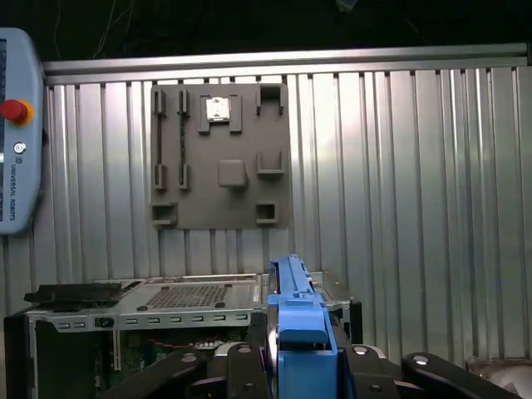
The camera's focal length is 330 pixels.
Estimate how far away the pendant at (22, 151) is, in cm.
47.4
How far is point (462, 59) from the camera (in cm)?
50.8
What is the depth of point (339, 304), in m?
0.334
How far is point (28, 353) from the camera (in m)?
0.328
